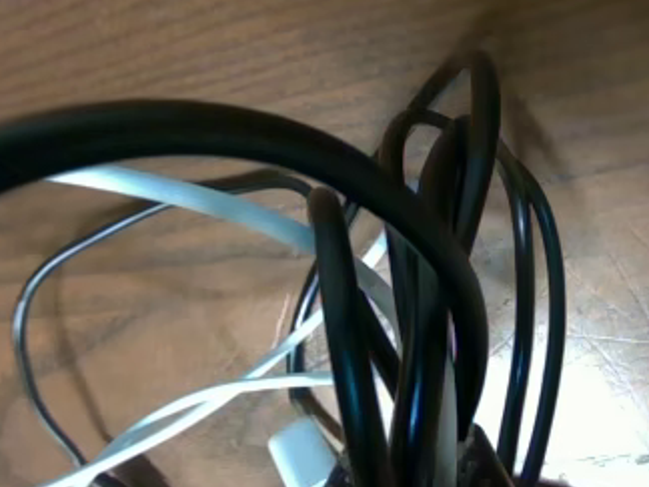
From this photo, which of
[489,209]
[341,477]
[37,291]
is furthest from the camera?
[37,291]

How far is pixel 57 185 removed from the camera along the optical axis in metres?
0.200

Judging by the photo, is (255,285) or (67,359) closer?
(255,285)

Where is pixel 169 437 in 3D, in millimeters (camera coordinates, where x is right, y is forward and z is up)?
(-48, 210, -61)

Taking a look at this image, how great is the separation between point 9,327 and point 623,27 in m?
0.200

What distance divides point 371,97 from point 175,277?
0.257 ft

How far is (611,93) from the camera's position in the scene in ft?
0.474

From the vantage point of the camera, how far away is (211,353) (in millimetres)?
197

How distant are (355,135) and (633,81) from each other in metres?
0.068

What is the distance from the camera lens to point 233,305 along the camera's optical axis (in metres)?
0.191

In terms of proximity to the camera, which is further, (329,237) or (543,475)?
(543,475)

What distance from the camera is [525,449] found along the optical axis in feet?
0.563

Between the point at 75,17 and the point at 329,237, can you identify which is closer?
the point at 329,237

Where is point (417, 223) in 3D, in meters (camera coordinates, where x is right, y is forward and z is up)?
(0.012, 0.081, 0.002)

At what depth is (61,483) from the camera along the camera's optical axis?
0.230 meters

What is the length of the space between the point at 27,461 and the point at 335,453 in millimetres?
112

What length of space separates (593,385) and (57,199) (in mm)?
161

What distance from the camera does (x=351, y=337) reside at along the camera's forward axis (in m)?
0.075

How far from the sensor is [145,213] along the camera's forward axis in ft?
0.629

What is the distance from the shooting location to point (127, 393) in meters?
0.211

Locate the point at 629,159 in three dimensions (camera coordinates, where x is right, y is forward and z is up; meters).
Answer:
(0.072, 0.146, 0.020)

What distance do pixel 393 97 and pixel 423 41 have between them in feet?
0.050

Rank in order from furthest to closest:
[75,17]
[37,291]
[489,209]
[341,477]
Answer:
[37,291]
[75,17]
[489,209]
[341,477]
